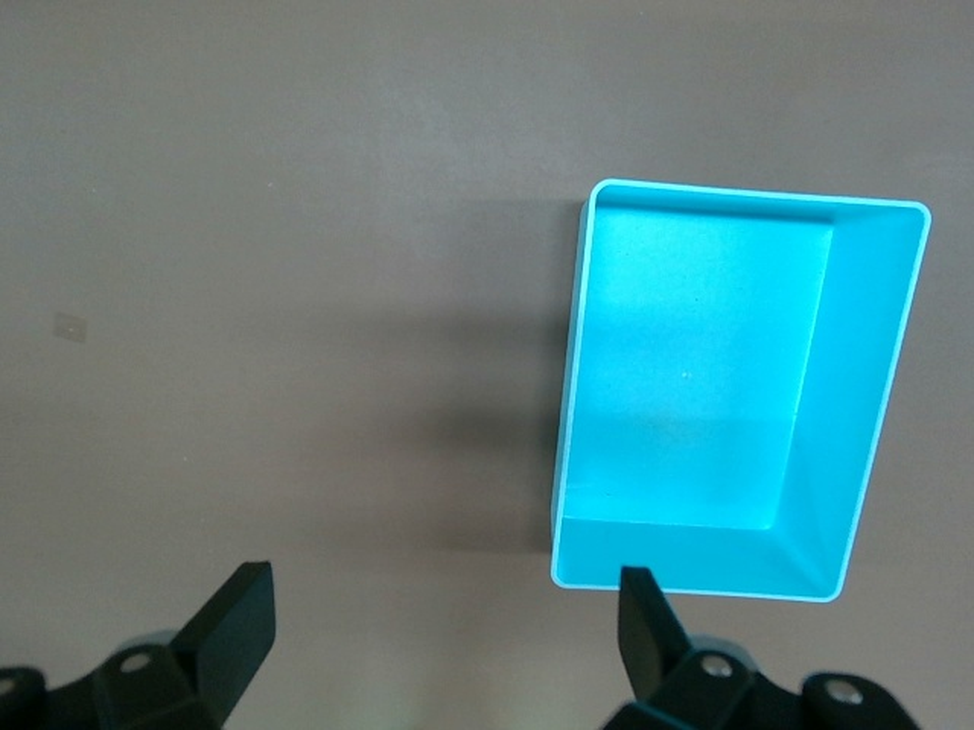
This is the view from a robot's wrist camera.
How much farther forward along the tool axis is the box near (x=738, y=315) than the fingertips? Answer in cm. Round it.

38 cm.

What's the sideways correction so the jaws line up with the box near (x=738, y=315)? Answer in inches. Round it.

Right: 9 in.

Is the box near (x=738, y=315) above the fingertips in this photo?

Yes.

